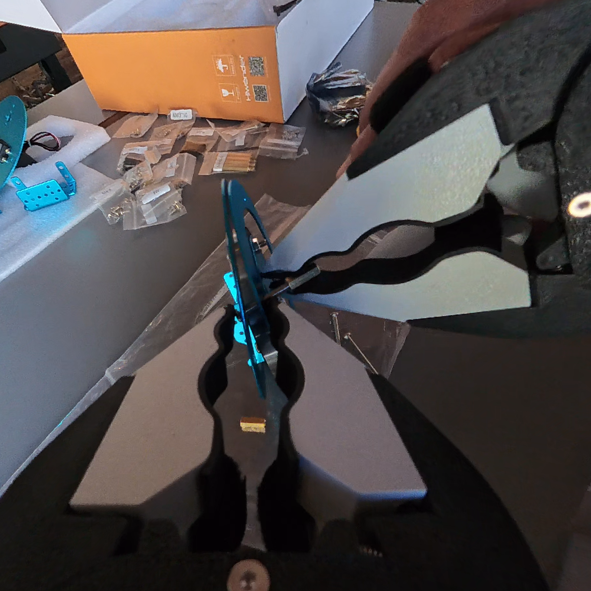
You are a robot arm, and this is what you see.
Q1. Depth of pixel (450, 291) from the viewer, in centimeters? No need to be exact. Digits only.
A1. 13

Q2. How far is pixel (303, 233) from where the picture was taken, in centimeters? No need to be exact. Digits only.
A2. 14

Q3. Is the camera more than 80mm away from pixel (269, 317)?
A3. yes

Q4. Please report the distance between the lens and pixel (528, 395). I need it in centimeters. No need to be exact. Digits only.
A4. 21

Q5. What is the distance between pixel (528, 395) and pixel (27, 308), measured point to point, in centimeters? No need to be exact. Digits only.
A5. 38

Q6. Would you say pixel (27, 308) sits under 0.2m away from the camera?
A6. no

